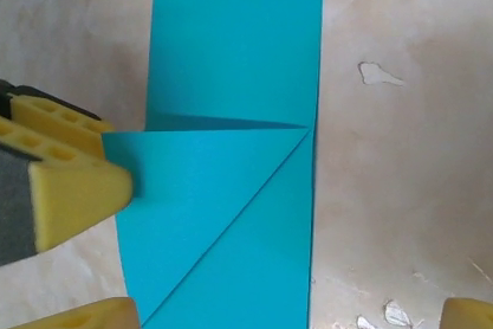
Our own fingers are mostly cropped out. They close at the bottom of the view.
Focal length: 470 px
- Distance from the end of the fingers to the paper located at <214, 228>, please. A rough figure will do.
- 4 inches
